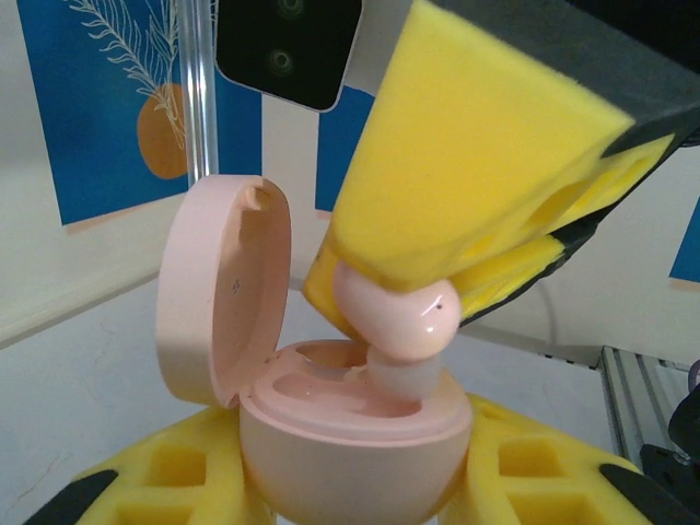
Q: If I'm looking through this camera, how far away is the point at column 2, row 409? Spell it out.
A: forty-four centimetres
Q: Which sits closer to the camera, the point at column 92, row 358 or the point at column 123, row 434, in this frame?
A: the point at column 123, row 434
Q: Checking: how far is the point at column 667, row 172 from my camera right now? Spell it out.
A: fifty-four centimetres
Q: what is distance of the point at column 30, row 181 to the camera
Spell it out.
A: fifty-five centimetres
Q: The point at column 681, row 131 — depth? Spell it out.
A: six centimetres
Q: What's the distance from my viewpoint to the point at column 117, row 431? Spell it out.
A: forty-three centimetres
